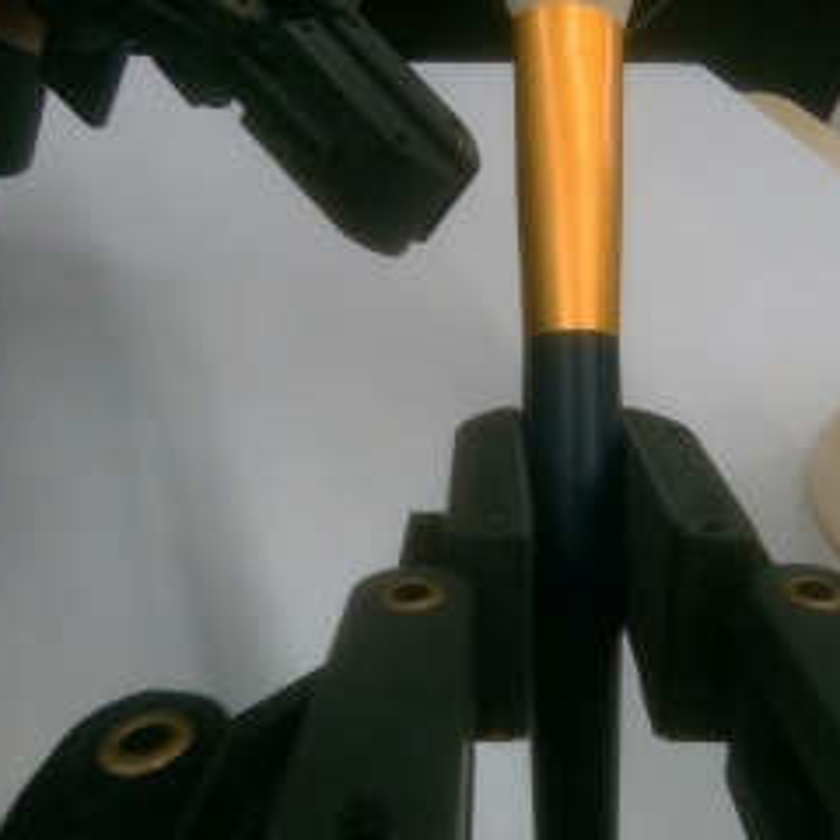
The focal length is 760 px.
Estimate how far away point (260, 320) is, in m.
0.301
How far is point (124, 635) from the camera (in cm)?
20.4
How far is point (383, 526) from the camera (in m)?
0.243
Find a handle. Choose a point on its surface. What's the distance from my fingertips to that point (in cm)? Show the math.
Where the fingertips would meet: pixel (555, 479), depth ~ 11.2 cm
Handle: pixel (579, 442), depth ~ 8.7 cm
Ahead = object depth - fingertip depth = 8.7 - 11.2 = -2.5 cm
Right of the fingertips ~ 0.1 cm
Down from the fingertips ~ -0.6 cm
Distance = sqrt(ahead**2 + right**2 + down**2) = sqrt((-2.5)**2 + 0.1**2 + (-0.6)**2) = 2.6 cm
